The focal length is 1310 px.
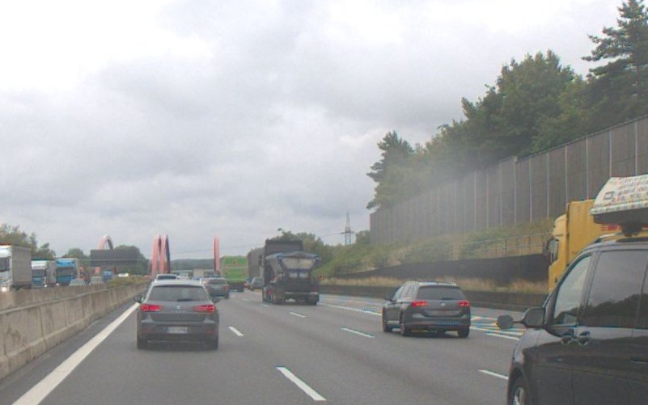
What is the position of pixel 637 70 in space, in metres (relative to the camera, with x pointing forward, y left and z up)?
(81.83, -18.84, 7.54)

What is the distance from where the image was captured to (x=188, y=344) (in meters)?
25.0

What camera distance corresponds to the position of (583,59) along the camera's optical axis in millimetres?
82277

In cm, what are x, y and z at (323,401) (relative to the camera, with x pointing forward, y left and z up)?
(1632, 1, -237)

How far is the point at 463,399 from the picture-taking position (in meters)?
16.8

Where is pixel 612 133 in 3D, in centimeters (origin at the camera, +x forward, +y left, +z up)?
(7424, -1578, 357)

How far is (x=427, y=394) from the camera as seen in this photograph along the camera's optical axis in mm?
17677

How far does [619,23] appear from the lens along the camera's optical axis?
81841 mm

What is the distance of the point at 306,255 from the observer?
73.7 metres

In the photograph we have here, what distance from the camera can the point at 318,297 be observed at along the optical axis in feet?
245

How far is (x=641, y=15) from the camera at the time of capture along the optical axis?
81.6 metres

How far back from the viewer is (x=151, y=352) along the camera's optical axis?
82.1ft
